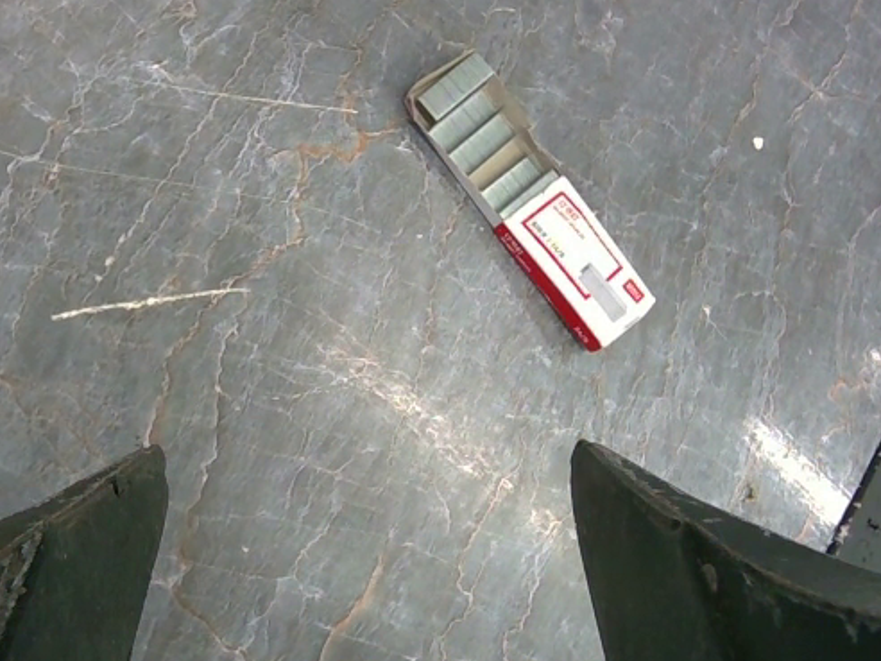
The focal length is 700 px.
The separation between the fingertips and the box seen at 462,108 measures 20 centimeters.
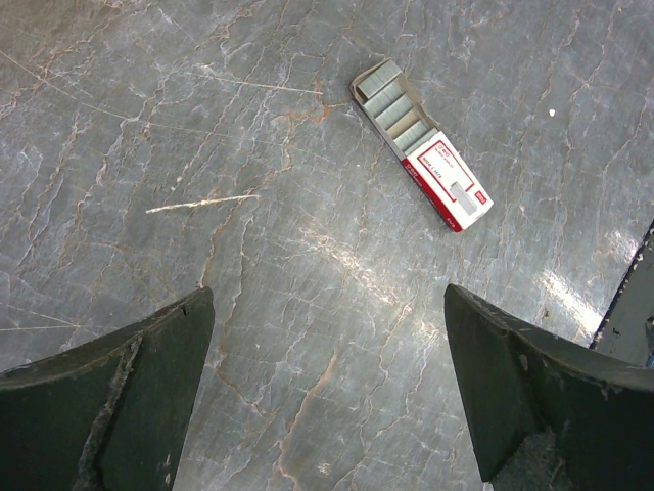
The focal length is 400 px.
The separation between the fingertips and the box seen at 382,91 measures 20 centimeters.
